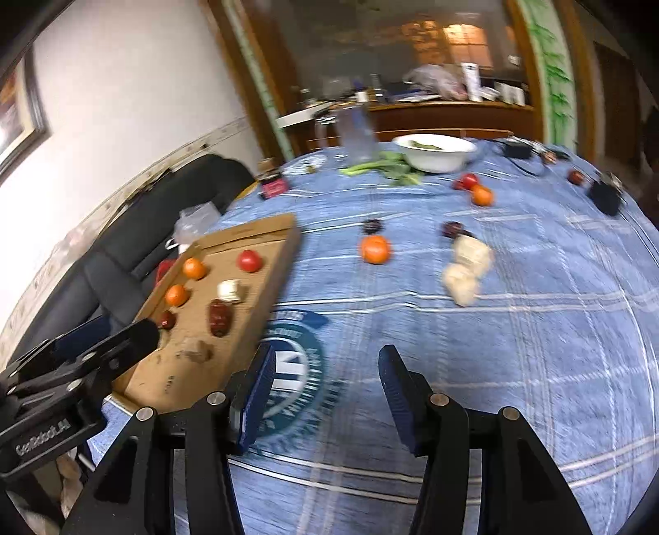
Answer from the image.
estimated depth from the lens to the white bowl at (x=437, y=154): 35.2 cm
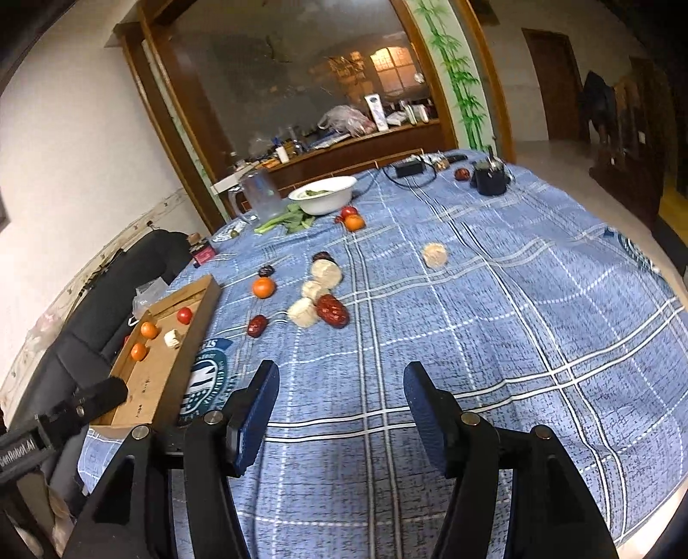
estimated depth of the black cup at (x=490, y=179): 36.4 cm
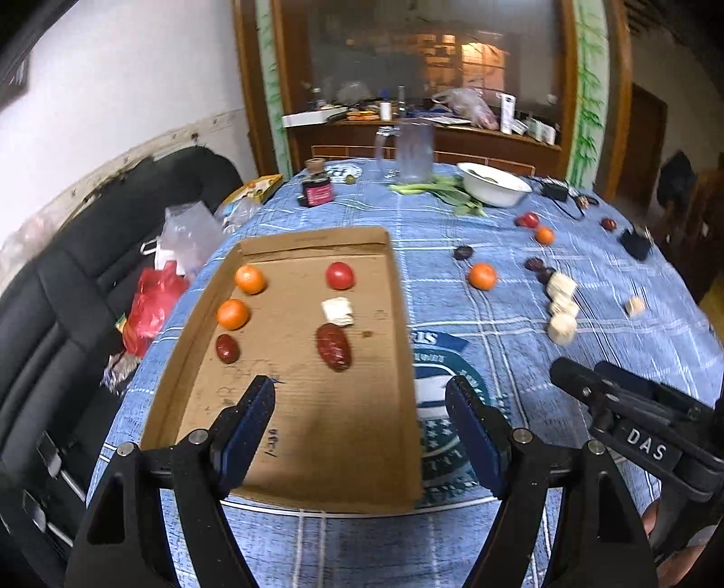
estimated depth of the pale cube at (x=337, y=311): 25.2 cm
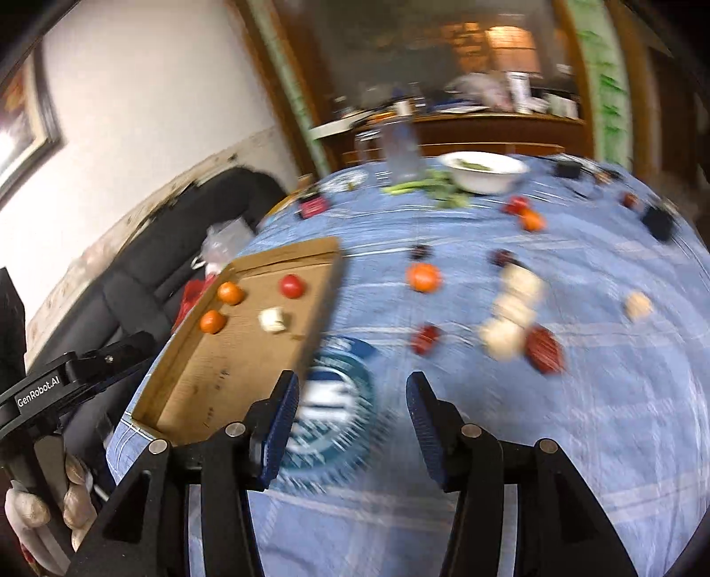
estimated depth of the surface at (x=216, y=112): 113.9 cm
